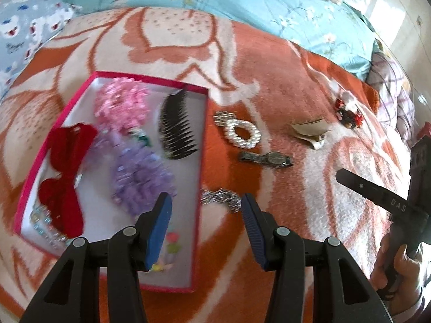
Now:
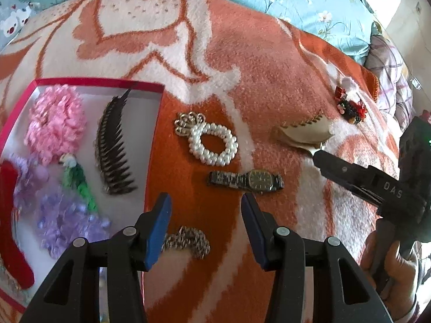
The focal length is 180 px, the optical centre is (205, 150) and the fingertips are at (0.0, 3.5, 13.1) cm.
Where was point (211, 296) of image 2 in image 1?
[242, 243]
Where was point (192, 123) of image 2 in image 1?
[226, 118]
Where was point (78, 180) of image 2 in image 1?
[146, 146]
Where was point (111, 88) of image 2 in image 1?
[168, 86]
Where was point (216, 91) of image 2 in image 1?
[241, 98]
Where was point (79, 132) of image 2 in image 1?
[147, 113]
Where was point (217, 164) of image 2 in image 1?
[245, 146]
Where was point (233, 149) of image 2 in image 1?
[257, 137]
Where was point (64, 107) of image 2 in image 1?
[134, 94]
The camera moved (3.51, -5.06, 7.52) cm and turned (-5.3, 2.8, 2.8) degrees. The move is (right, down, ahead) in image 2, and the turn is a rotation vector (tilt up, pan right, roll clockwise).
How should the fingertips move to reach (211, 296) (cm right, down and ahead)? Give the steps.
Same point in image 1: (242, 243)
Lens distortion: too large to triangulate
Depth ≈ 13.4 cm
Right of the camera ≈ 0.5 cm
Down from the camera ≈ 14.4 cm
From the fingertips = (right, down, depth) - fingertips = (0.5, 14.4, 13.4) - (0.0, 3.5, 13.1) = (0.5, 10.9, 0.3) cm
Between the fingers? no
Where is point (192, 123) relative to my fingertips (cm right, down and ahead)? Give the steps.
Same point in image 1: (226, 118)
Lens distortion: small
With the camera's turn undone = (226, 118) rotated by (5.3, -2.8, -2.8) degrees = (215, 100)
Disparity in x = 215 - 192 = 23 px
Pixels from centre = 215 - 205 = 10 px
Depth = (focal length * move right - pixels from centre * move ahead) / disparity = (180 * 3.51 - 10 * 7.52) / 23 = (631.8 - 75.2) / 23 = 556.6 / 23 = 24.2 cm
Right of the camera = (x - centre x) * depth / focal length = (192 - 205) * 24.2 / 180 = -1.7 cm
Down from the camera = (y - centre y) * depth / focal length = (123 - 150) * 24.2 / 180 = -3.6 cm
From the fingertips = (right, down, depth) - fingertips = (-1.7, -3.6, 24.2) - (0.0, 3.5, 13.1) = (-1.7, -7.1, 11.1) cm
Between the fingers? no
